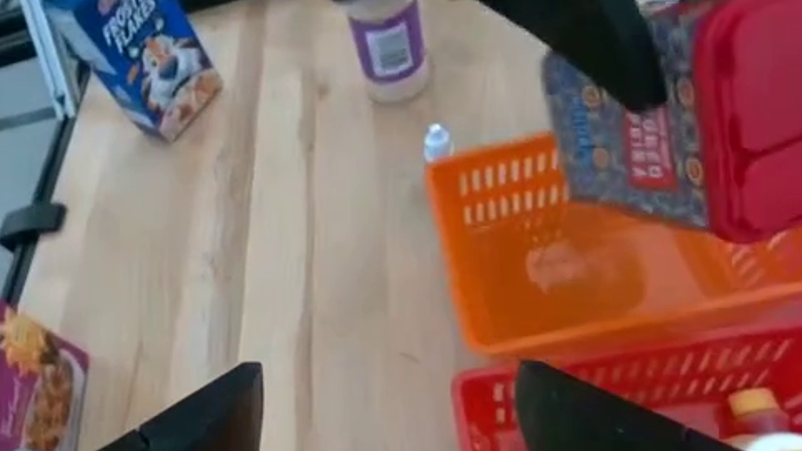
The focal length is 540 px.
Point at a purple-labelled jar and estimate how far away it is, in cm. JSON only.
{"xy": [386, 37], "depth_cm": 34.6}
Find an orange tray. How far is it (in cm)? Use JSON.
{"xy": [631, 255], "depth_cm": 29.1}
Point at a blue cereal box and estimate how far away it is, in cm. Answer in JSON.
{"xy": [142, 57], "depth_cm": 38.9}
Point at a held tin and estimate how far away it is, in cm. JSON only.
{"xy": [624, 130], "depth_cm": 17.6}
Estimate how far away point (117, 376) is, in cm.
34.7
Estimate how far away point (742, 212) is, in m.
0.147
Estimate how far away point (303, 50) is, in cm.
45.2
